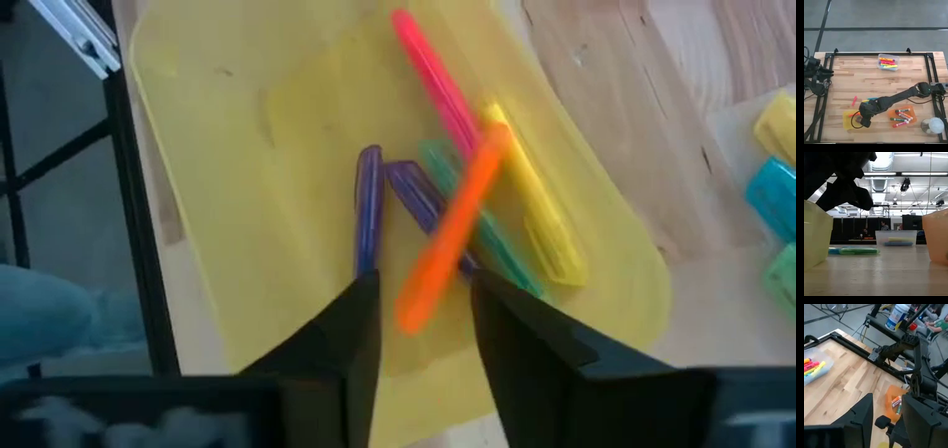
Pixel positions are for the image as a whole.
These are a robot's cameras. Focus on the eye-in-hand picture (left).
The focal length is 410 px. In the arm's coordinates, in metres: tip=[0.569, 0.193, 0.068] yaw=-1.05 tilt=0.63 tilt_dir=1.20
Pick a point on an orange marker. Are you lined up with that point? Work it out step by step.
Orange marker: at (450, 227)
Going straight down, the gripper lands at: (487, 282)
Offset right in the image ≈ -0.008 m
Offset up in the image ≈ 0.022 m
Image right, in the arm's axes = (cos(yaw), sin(yaw)) = (cos(-1.05), sin(-1.05)) = (0.498, -0.867)
Image up, in the arm's axes = (-sin(yaw), cos(yaw)) = (0.867, 0.498)
Move = offset right × image right + offset up × image up = -0.008 × (0.498, -0.867) + 0.022 × (0.867, 0.498) = (0.015, 0.018) m
Target = tip + move = (0.569, 0.193) + (0.015, 0.018) = (0.584, 0.211) m
Length of the move = √(0.015² + 0.018²) = 0.023 m
Lined up (within 0.02 m)? 0.023 ≥ 0.02, so no
